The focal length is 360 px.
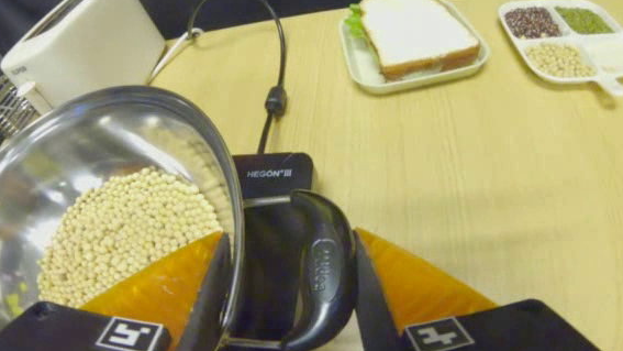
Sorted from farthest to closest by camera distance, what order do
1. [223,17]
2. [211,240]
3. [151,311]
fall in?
[223,17] > [211,240] > [151,311]

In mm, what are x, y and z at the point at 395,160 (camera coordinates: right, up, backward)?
(71, 13, -295)

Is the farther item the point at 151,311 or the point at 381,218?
the point at 381,218

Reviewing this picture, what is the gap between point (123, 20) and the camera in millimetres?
388

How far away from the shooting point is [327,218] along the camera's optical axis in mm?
143

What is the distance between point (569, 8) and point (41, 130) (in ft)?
1.91

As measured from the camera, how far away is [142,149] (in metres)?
0.22

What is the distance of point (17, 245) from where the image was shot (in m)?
0.21

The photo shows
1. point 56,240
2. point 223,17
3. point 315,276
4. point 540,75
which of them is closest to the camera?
point 315,276

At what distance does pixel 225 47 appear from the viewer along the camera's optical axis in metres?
0.46

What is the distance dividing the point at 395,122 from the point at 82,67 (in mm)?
351

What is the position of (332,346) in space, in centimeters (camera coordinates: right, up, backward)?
(1.6, -13.5, -21.8)

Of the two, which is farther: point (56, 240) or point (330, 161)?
point (330, 161)

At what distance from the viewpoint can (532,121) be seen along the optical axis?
0.27 meters

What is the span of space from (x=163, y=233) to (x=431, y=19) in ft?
1.12

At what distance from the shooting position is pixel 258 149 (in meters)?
0.32

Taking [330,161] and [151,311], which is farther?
[330,161]

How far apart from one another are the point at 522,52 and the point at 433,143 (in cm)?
15.6

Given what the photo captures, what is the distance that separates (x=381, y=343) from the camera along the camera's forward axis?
0.284 feet

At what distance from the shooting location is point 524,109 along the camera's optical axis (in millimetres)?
283

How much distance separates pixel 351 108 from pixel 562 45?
0.825 feet

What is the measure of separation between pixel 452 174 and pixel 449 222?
0.05 metres

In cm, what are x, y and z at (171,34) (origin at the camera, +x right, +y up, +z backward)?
(-26.3, 29.1, -57.6)
